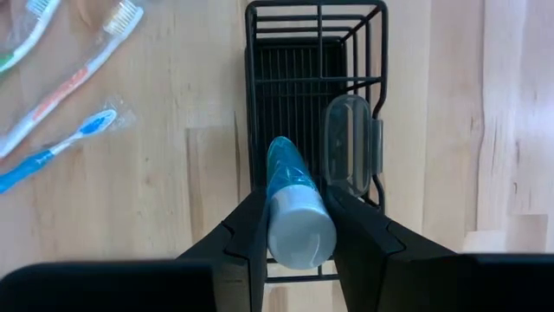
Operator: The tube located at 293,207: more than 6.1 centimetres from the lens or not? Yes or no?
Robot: yes
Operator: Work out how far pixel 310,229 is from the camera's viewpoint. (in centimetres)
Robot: 8.6 centimetres
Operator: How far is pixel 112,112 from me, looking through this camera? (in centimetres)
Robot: 23.5 centimetres
